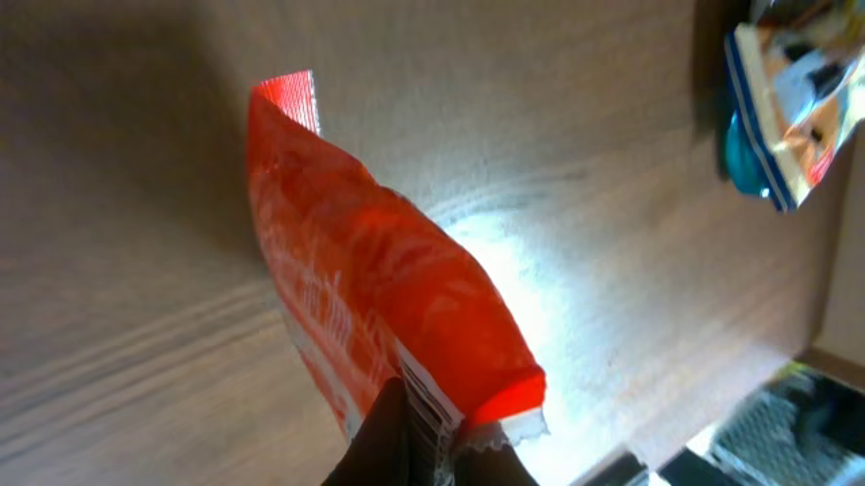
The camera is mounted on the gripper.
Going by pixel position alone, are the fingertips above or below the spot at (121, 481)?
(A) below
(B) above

(B) above

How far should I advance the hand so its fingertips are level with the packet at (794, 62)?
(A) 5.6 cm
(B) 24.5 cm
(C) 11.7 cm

(B) 24.5 cm

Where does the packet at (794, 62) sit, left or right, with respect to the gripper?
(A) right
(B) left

(A) right

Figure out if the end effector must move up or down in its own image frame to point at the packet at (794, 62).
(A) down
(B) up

(B) up

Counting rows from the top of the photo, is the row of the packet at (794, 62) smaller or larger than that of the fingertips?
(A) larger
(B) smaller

(B) smaller

